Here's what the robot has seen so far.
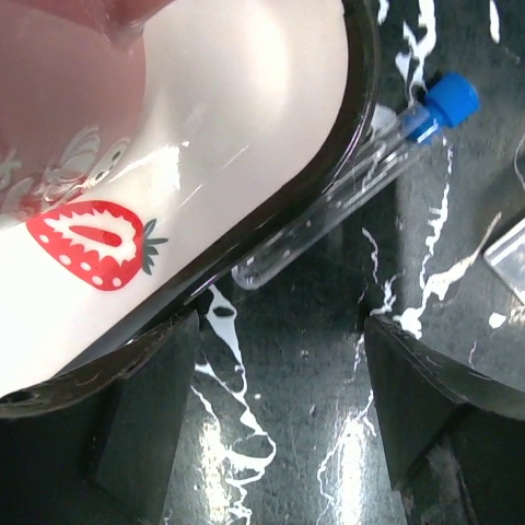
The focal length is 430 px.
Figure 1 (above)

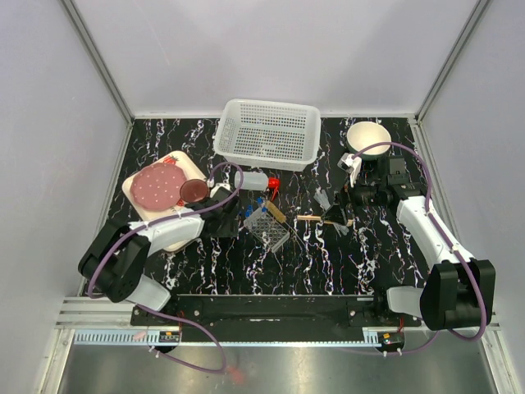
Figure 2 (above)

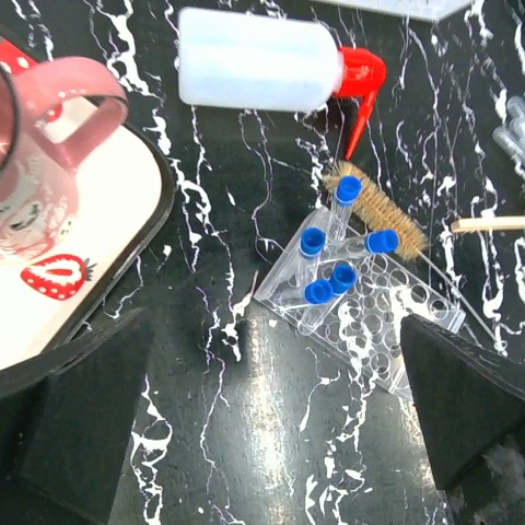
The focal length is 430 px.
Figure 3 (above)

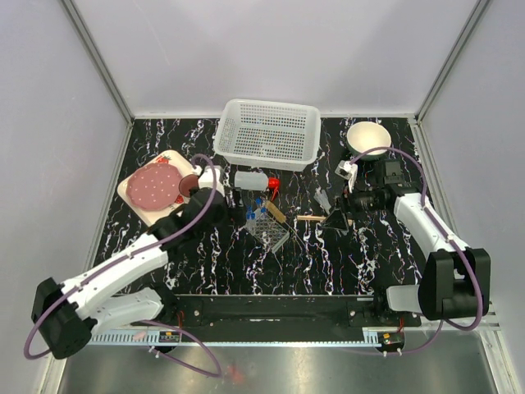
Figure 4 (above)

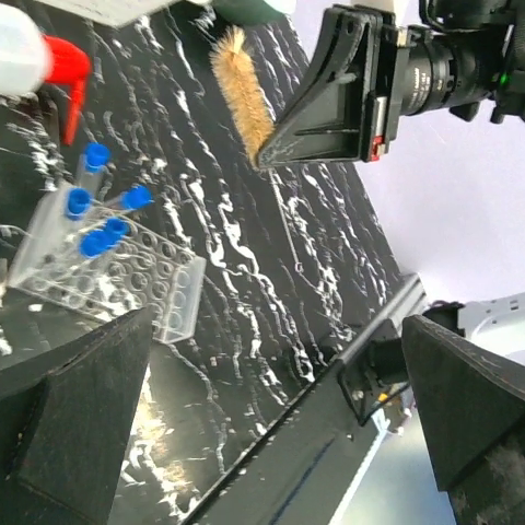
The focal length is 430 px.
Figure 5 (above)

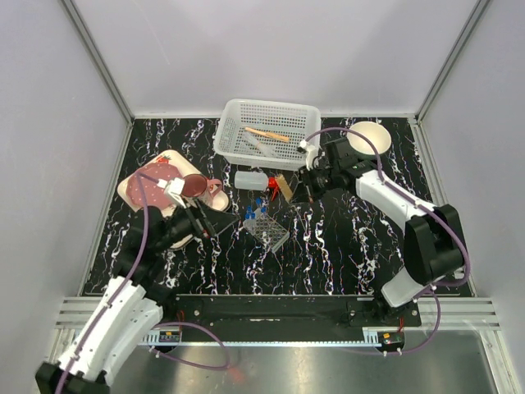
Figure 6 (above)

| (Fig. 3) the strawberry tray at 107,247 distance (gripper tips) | 0.18 meters. |
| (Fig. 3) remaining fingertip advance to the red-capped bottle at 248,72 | 0.19 meters. |
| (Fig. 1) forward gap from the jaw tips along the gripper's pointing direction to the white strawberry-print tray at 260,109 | 0.03 meters. |
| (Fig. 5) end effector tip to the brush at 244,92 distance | 0.19 meters. |
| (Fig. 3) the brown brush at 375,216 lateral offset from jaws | Right: 0.07 meters. |
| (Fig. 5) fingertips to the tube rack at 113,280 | 0.24 meters. |
